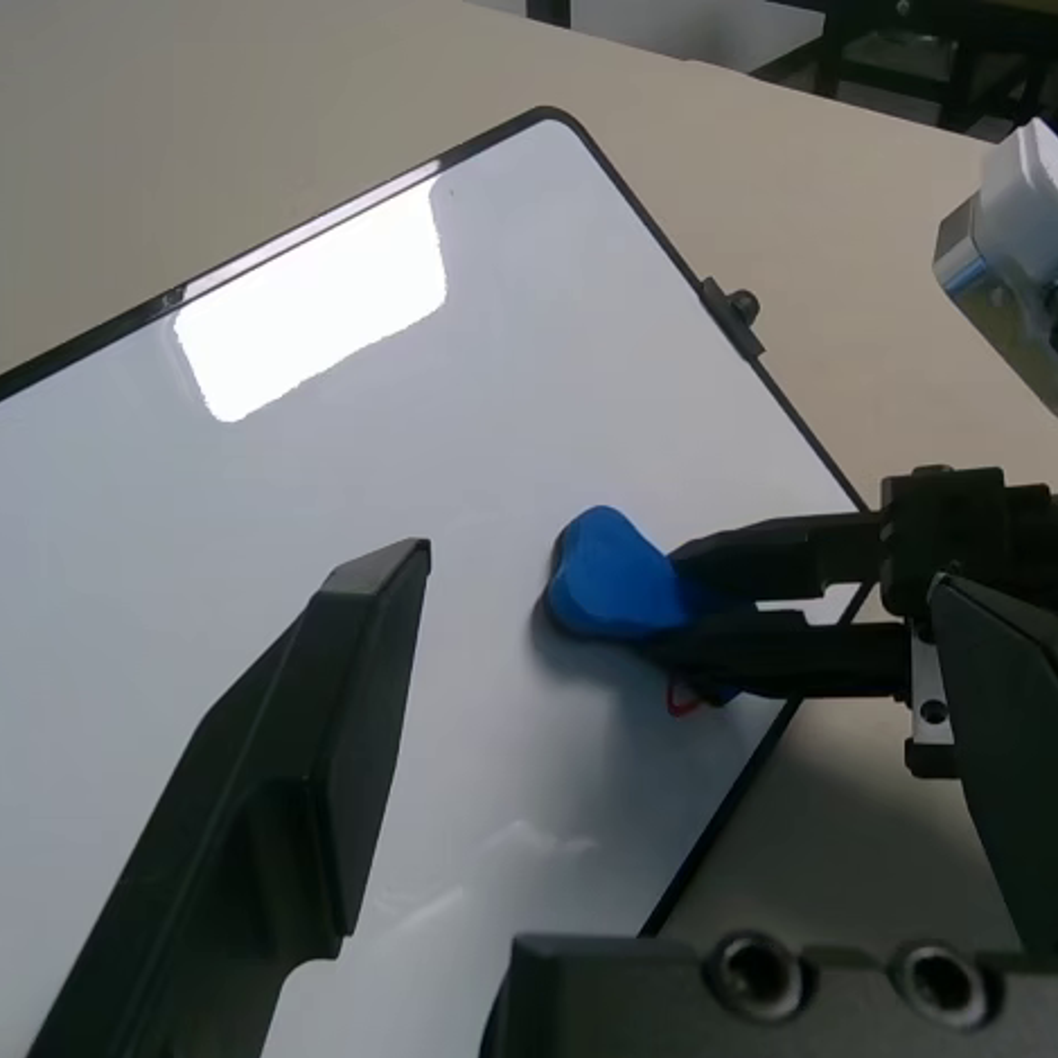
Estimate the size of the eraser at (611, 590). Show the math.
True span ≈ 4.4 cm
Edge pixels: (559, 541), (657, 634)
Apparent span = √((657 - 559)² + (634 - 541)²) = 135 px
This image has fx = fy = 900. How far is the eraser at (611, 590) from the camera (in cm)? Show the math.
Depth = focal length × true span / apparent span = 900 × 4.4 / 135 = 29.3 cm
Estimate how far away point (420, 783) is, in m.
0.249
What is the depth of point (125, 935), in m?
0.063
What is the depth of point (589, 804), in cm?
27.4
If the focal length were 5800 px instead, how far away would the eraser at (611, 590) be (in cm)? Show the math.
Depth = focal length × true span / apparent span = 5800 × 4.4 / 135 = 189.0 cm
